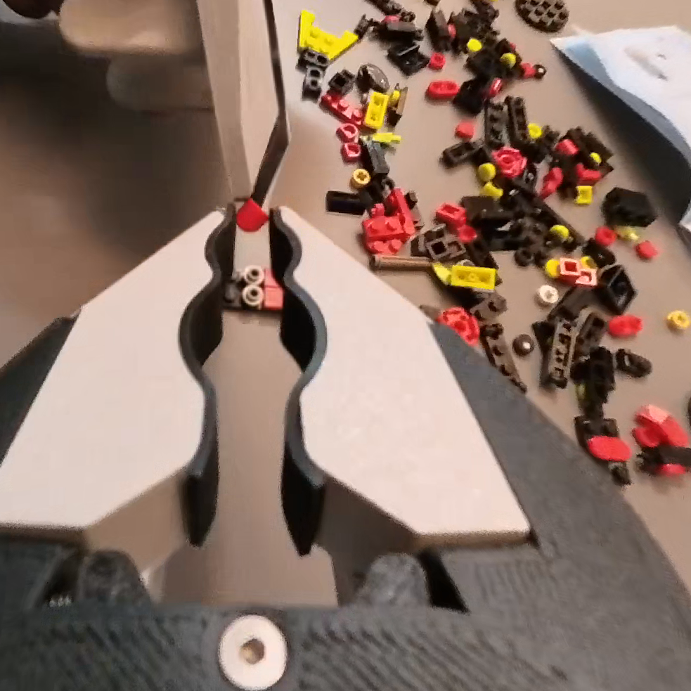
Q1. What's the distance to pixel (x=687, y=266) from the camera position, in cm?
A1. 29.3cm

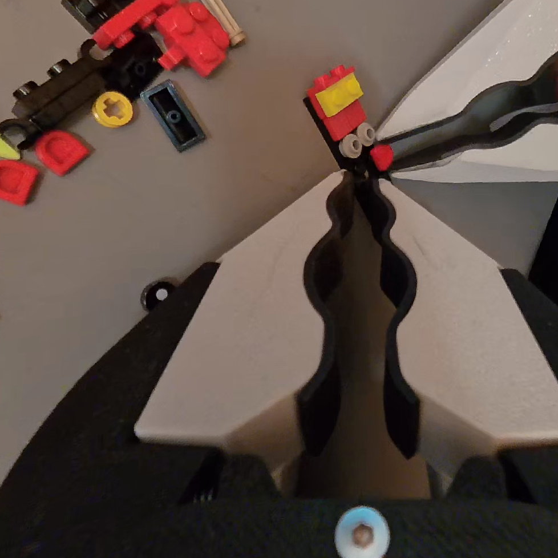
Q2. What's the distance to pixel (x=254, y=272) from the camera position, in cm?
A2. 9.7cm

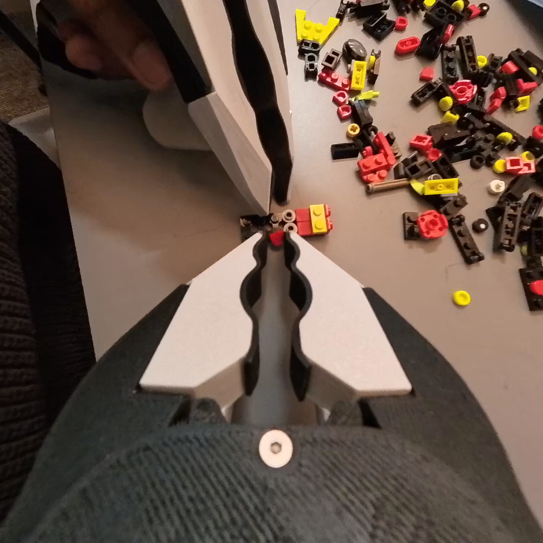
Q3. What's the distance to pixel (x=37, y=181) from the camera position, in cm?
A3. 16.5cm

